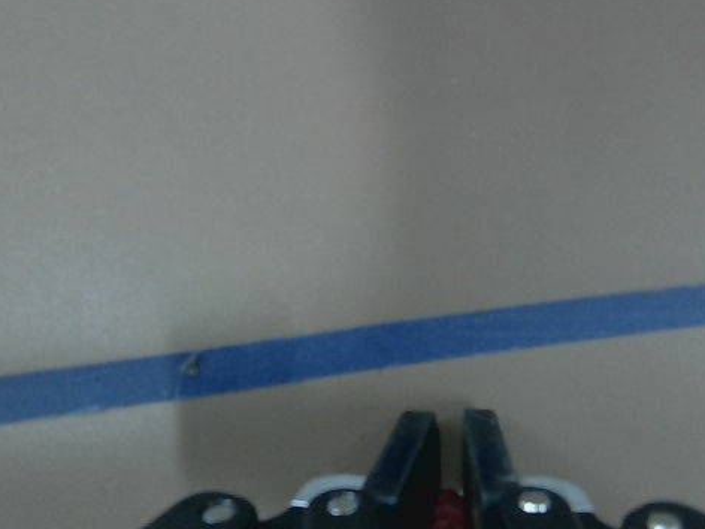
What's the depth to point x=539, y=522? (Unit: centimetres) 10.4
camera to point x=378, y=156 distance pls
(Unit: centimetres) 14.1
Point x=566, y=353 — depth? (Unit: centimetres) 15.3
Say the depth of point x=581, y=302. (Unit: centimetres) 15.1
What's the as-the-crow-flies distance from point x=581, y=302 to point x=574, y=434? (Unit: centimetres) 3.1
Please compute the straight-line distance between point x=696, y=163 and point x=393, y=307. (Unit: centimetres) 7.4
